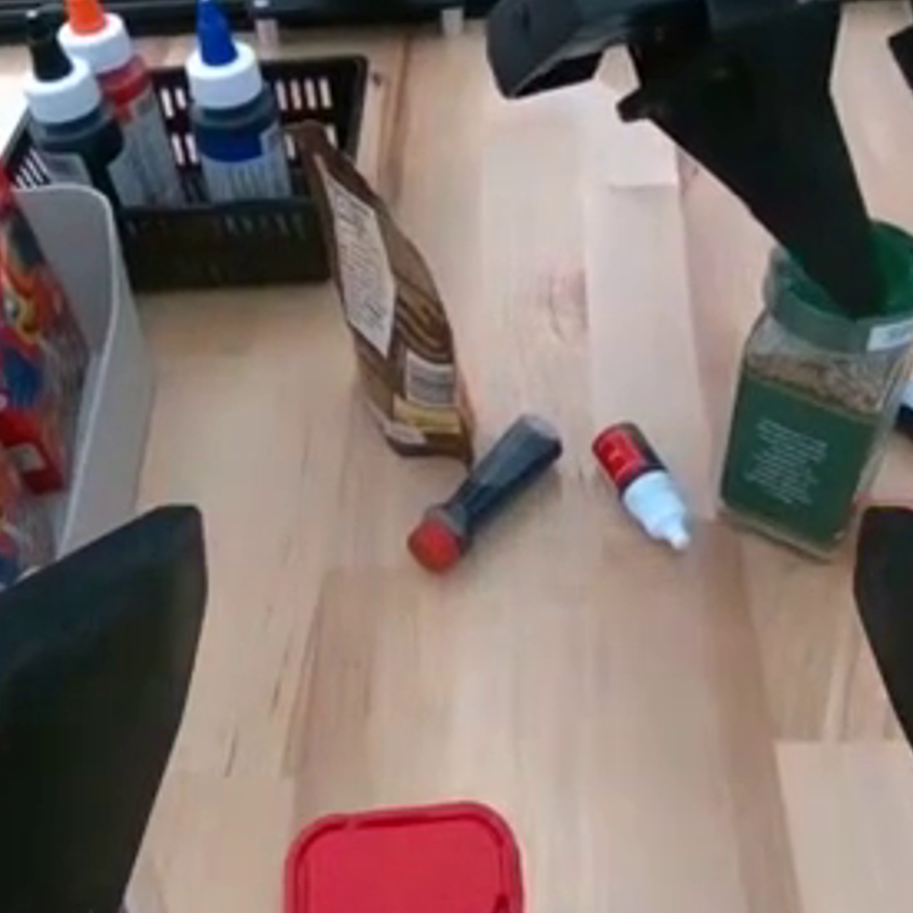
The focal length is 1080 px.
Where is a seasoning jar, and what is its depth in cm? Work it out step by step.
Location: (825, 362)
Endpoints: (746, 354), (897, 404)
Apparent size = sqrt((897 - 746)**2 + (404 - 354)**2) = 159 px
True size ~ 4.4 cm
Depth = focal length * true size / apparent size = 1080 * 4.4 / 159 = 29.9 cm
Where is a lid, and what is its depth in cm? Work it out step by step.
Location: (401, 874)
Endpoints: (289, 883), (521, 883)
Apparent size = 521 - 289 = 232 px
True size ~ 4.7 cm
Depth = focal length * true size / apparent size = 1080 * 4.7 / 232 = 21.9 cm
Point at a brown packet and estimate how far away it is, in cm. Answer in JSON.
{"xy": [391, 305], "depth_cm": 35.5}
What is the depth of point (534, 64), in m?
0.237
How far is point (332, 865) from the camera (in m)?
0.219
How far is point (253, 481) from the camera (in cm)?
39.4
